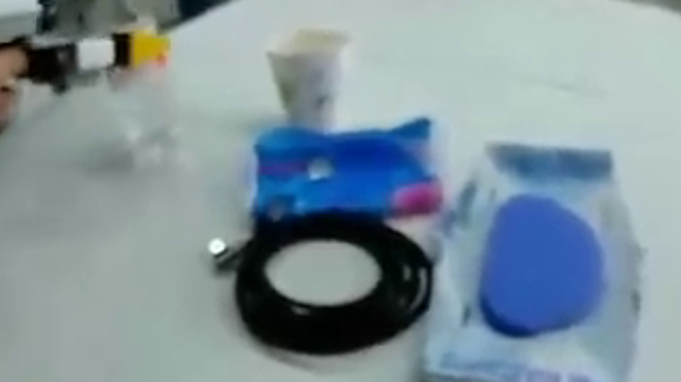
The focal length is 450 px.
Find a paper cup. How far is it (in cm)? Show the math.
Position in the image: (310, 58)
Opposite edges: (271, 72), (341, 83)
Size in the image = sqrt((341 - 271)**2 + (83 - 72)**2) = 71 px
True size ~ 5.9 cm
Distance from the camera = focal length * true size / size in the image = 450 * 5.9 / 71 = 37.4 cm
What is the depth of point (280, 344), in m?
0.229
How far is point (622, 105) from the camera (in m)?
0.378
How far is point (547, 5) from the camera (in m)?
0.683
